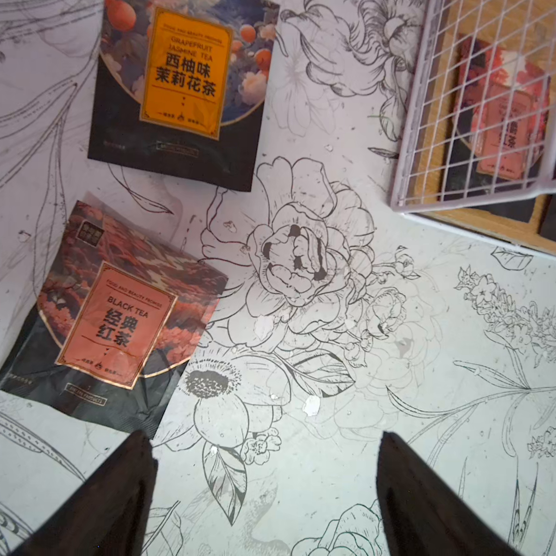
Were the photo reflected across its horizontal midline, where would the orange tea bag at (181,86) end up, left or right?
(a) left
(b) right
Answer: (a)
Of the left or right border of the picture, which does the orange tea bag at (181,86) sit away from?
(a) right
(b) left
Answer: (a)
